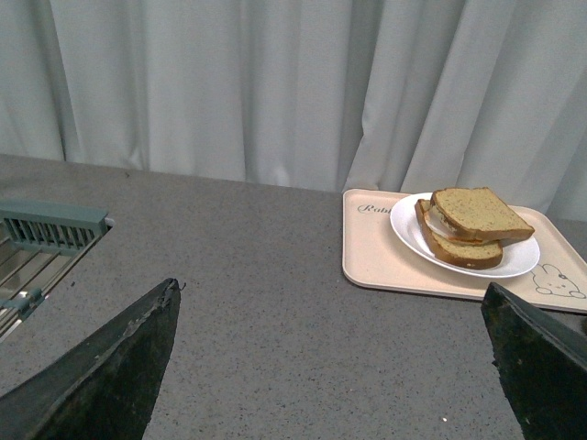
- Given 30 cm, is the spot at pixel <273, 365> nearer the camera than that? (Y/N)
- N
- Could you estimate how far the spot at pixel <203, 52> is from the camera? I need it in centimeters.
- 61.1 cm
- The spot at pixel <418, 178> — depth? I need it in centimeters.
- 67.4 cm
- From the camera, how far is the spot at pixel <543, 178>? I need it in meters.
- 0.655 m
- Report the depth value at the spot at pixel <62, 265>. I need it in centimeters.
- 58.5 cm
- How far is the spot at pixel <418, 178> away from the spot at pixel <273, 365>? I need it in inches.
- 17.6 in
